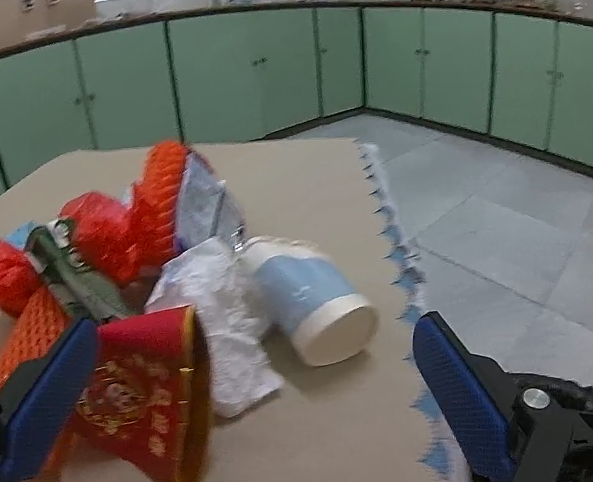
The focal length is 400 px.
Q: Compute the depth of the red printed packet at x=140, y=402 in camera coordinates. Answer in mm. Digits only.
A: 172
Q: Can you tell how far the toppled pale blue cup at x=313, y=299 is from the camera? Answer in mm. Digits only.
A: 216
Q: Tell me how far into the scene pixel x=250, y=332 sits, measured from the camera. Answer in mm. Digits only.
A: 231
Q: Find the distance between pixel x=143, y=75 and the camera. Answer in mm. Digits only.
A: 1562
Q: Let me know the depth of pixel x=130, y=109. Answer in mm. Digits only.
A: 1594
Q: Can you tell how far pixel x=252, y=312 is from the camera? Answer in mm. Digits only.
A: 234
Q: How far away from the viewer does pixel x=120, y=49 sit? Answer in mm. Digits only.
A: 1441
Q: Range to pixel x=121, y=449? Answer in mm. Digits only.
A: 177
